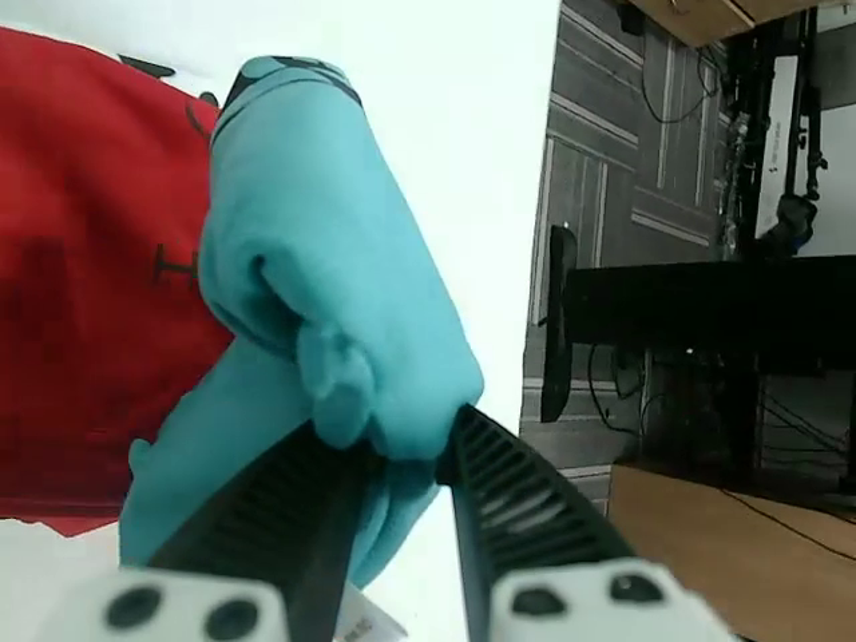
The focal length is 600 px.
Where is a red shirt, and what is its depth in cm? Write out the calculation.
Pixel: (94, 268)
Edge pixels: (115, 60), (115, 519)
Span in pixels = 519 - 60 = 459 px
Physical span: about 16.6 cm
Distance = focal length * physical span / span in pixels = 600 * 16.6 / 459 = 21.7 cm
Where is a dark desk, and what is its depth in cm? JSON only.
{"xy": [709, 308], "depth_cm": 120.1}
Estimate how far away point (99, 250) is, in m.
0.207
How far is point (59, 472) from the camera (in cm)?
20.3
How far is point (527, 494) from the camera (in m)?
0.101
